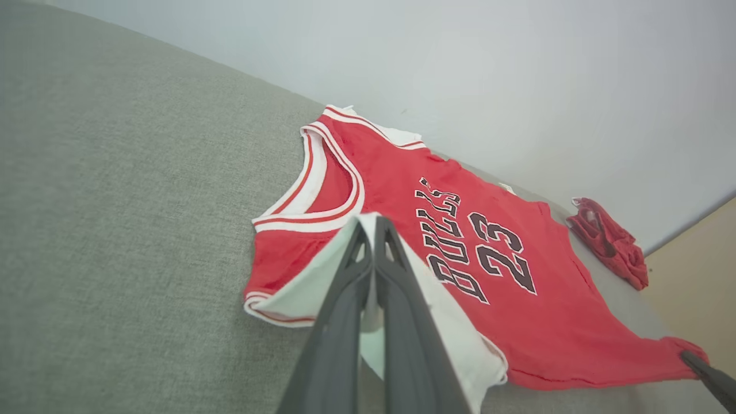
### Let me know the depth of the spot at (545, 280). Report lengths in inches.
12.5

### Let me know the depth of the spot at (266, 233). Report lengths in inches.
7.5

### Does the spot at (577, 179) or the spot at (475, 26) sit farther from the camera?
spot at (577, 179)

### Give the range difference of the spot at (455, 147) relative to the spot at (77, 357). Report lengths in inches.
22.6

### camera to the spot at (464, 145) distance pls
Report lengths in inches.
27.2

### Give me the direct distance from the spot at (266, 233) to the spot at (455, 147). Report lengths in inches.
23.9

